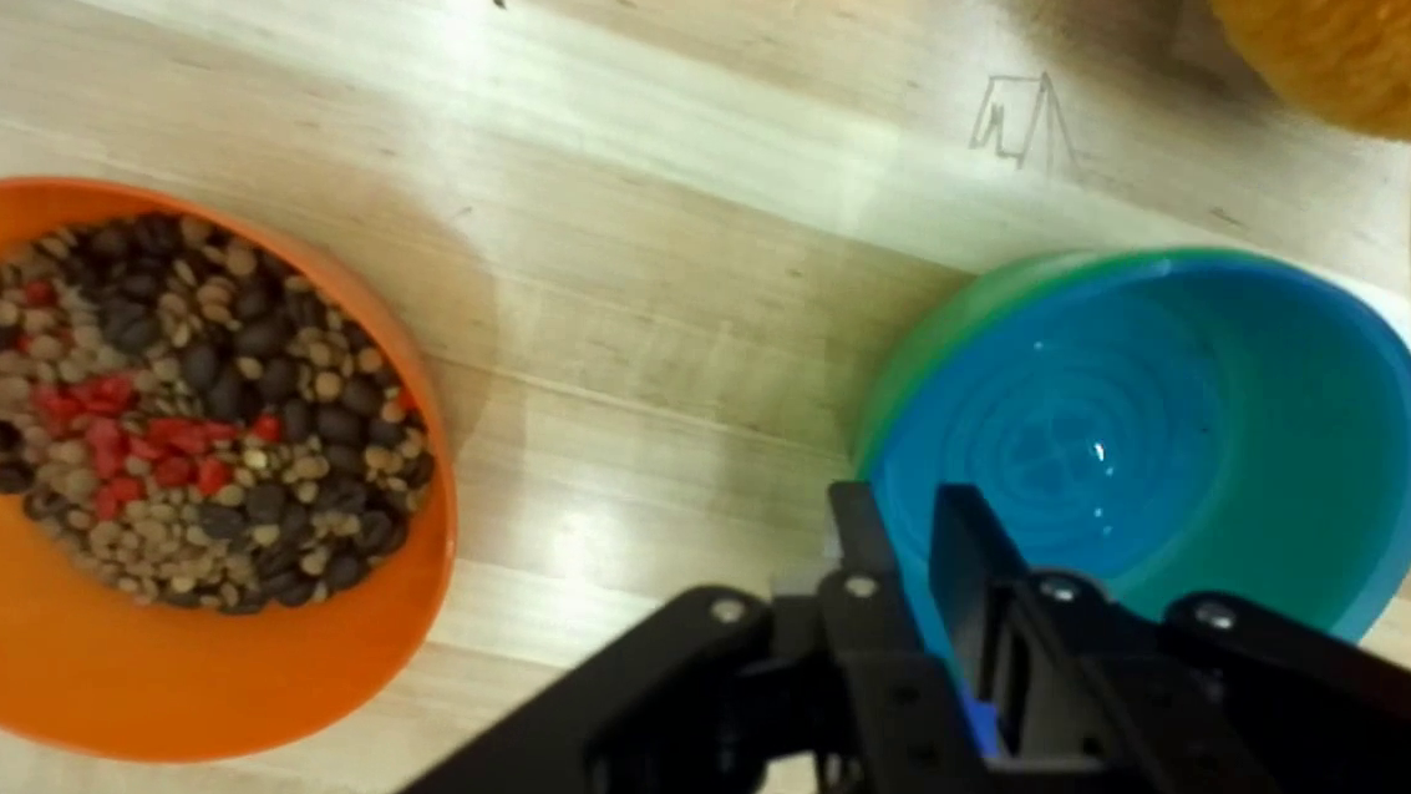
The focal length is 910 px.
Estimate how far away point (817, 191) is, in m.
0.208
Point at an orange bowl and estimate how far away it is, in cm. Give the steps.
Pixel: (198, 687)
Edges: (202, 210), (202, 759)
Size in pixels = 759 − 210 = 549 px
Physical size ≈ 11.3 cm
Depth = focal length × physical size / size in pixels = 910 × 11.3 / 549 = 18.7 cm
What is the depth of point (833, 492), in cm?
16.3
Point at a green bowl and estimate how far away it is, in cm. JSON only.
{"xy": [1168, 411], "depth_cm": 22.9}
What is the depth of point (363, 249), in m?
0.203
